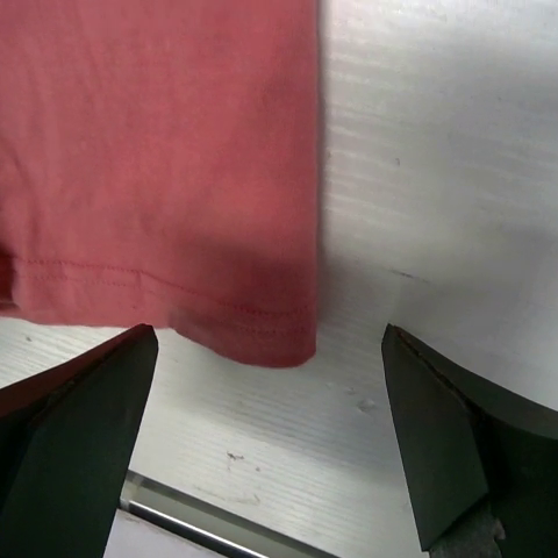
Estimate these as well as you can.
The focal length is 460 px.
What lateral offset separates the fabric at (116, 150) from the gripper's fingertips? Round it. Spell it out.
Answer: Five centimetres to the left.
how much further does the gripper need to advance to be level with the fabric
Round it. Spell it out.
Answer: Four centimetres.
